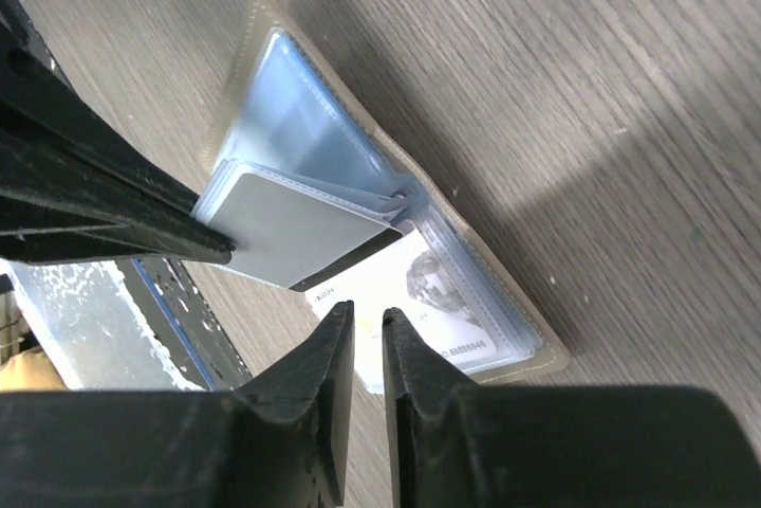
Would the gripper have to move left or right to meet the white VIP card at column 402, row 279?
right
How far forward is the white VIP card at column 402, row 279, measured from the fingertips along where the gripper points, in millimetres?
25
